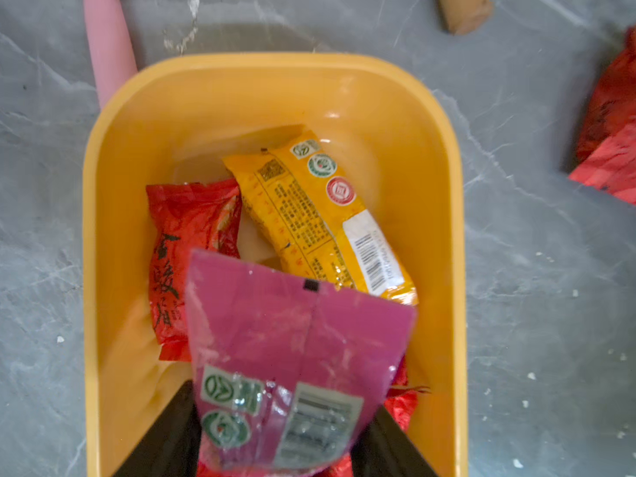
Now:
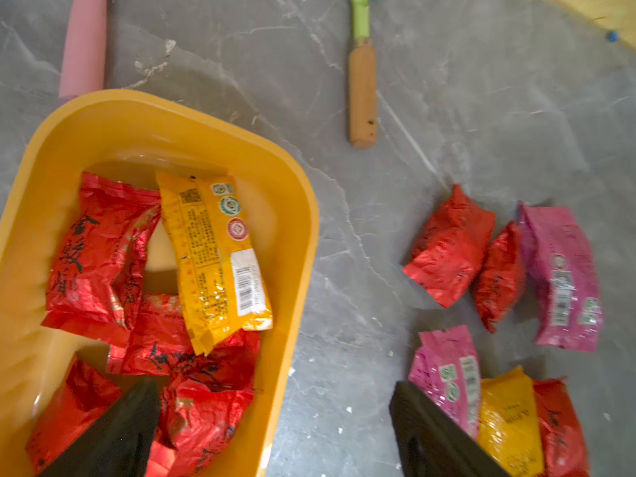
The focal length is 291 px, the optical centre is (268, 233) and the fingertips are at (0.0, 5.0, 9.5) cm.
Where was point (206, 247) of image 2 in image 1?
[310, 225]
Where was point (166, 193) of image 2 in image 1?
[242, 176]
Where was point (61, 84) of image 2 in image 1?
[99, 96]
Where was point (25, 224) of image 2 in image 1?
[108, 257]
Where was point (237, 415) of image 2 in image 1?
[403, 423]
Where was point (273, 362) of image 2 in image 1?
[432, 347]
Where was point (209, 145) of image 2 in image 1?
[277, 99]
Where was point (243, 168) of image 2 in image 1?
[321, 115]
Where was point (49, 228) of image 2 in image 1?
[133, 258]
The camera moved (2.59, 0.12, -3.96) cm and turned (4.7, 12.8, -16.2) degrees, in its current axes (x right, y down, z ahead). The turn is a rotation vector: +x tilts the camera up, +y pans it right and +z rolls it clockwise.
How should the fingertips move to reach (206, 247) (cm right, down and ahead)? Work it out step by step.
Match in image 1: (310, 225)
Lens distortion: small
Corrected for the turn = (310, 225) rotated by (-4.7, -12.8, 16.2) degrees = (243, 251)
Shift in x = 243 − 206 = 37 px
Pixels from centre = 243 − 268 = -25 px
Depth = (focal length × move right − pixels from centre × move ahead) ÷ shift = (291 × 2.59 − (-25) × (-3.96)) ÷ 37 = (753.69 − 99) ÷ 37 = 654.69 ÷ 37 = 17.7 cm
Right of the camera = (x − centre x) × depth ÷ focal length = (206 − 268) × 17.7 ÷ 291 = -3.8 cm
Down from the camera = (y − centre y) × depth ÷ focal length = (247 − 233) × 17.7 ÷ 291 = 0.9 cm
From the fingertips = (right, down, depth) − fingertips = (-3.8, 0.9, 17.7) − (0.0, 5.0, 9.5) = (-3.8, -4.1, 8.2) cm
If I closed now, would that point be between the fingertips? no
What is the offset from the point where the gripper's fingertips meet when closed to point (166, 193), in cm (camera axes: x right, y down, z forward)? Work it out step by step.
Match in image 1: (242, 176)
Lens distortion: small
Corrected for the turn = (242, 176) rotated by (-4.7, -12.8, 16.2) degrees = (190, 184)
Shift in x = 190 − 166 = 24 px
Pixels from centre = 190 − 268 = -78 px
Depth = (focal length × move right − pixels from centre × move ahead) ÷ shift = (291 × 2.59 − (-78) × (-3.96)) ÷ 24 = (753.69 − 308.88) ÷ 24 = 444.81 ÷ 24 = 18.5 cm
Right of the camera = (x − centre x) × depth ÷ focal length = (166 − 268) × 18.5 ÷ 291 = -6.5 cm
Down from the camera = (y − centre y) × depth ÷ focal length = (193 − 233) × 18.5 ÷ 291 = -2.5 cm
From the fingertips = (right, down, depth) − fingertips = (-6.5, -2.5, 18.5) − (0.0, 5.0, 9.5) = (-6.5, -7.5, 9.0) cm
If I closed now, would that point be between the fingertips? no
